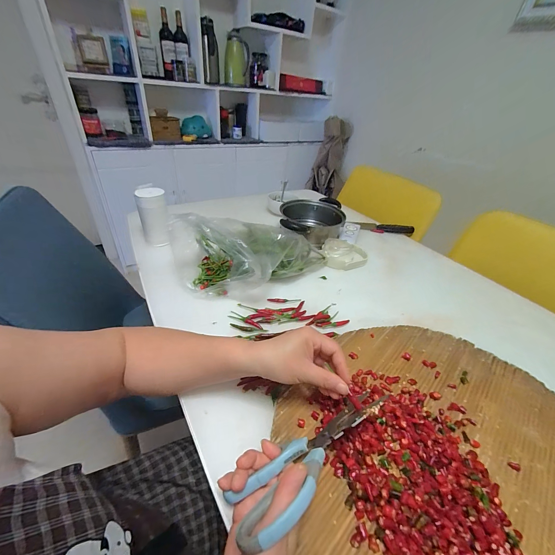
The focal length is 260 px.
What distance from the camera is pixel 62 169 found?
5.189ft

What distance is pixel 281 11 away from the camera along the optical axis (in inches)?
57.10

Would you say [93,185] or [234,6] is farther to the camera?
[93,185]

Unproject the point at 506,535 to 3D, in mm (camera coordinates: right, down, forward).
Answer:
(232, 262, 267)

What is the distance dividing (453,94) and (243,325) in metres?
1.846

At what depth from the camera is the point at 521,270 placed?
71.8 cm

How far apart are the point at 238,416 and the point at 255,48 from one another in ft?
6.153

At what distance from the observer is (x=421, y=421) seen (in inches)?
13.91

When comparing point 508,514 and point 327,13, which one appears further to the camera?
point 327,13

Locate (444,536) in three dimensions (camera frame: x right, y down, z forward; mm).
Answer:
(161, 250, 254)

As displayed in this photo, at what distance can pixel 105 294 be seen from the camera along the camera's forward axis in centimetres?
80.0

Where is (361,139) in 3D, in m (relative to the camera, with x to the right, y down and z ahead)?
(0.629, -1.033, 1.967)

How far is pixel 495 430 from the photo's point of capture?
1.185 ft

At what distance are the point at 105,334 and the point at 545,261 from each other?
3.252 feet

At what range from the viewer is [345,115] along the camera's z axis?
6.170ft

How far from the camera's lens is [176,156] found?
5.074 ft

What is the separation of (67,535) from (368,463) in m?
0.296

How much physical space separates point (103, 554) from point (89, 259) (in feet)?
2.399

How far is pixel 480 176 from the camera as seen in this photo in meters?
1.492

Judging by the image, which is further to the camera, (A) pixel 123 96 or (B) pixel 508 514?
(A) pixel 123 96

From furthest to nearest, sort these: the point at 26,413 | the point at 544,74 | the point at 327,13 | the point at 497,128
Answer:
the point at 327,13, the point at 497,128, the point at 544,74, the point at 26,413

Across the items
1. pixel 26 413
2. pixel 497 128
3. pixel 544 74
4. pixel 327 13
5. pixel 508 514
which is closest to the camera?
pixel 26 413

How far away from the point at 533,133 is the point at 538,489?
5.423 feet
